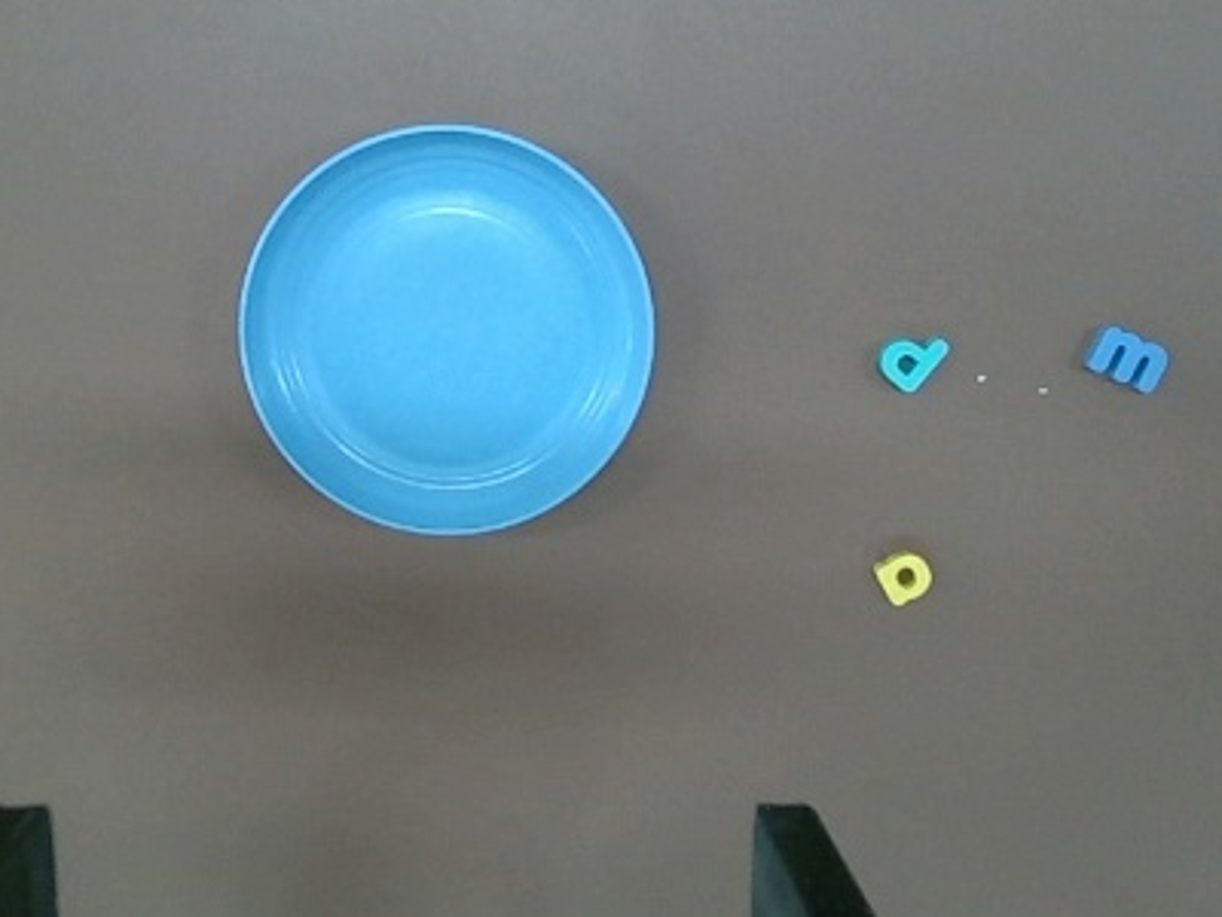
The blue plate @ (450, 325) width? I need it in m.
Approximately 0.195 m.
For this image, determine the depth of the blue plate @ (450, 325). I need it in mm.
The depth is 581 mm.
